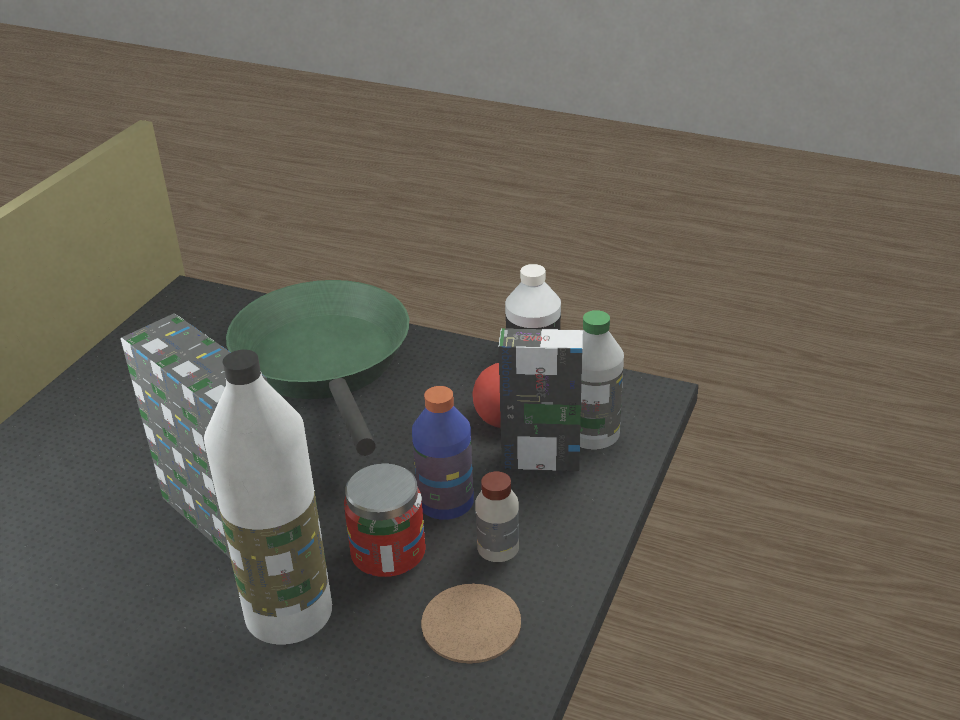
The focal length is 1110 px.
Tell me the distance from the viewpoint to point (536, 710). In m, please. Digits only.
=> 1.02
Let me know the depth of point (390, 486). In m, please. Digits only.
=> 1.13
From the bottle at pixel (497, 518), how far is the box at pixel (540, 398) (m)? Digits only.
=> 0.16
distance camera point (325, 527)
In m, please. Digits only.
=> 1.22
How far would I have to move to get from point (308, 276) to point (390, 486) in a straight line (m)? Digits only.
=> 2.42
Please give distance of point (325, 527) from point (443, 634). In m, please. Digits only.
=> 0.21
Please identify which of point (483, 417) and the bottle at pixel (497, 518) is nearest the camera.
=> bottle at pixel (497, 518)
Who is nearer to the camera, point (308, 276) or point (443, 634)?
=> point (443, 634)
